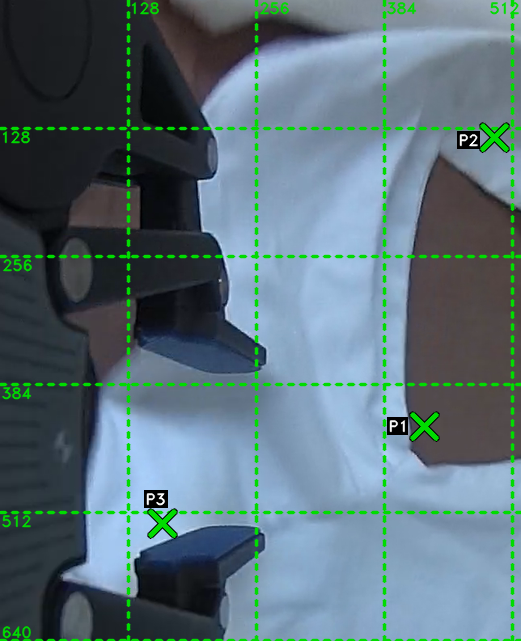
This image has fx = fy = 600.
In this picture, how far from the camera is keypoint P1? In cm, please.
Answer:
35.2 centimeters
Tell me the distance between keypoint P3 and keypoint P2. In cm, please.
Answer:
30.0 centimeters
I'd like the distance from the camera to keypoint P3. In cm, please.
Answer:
27.4 centimeters
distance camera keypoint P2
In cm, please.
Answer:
35.7 centimeters
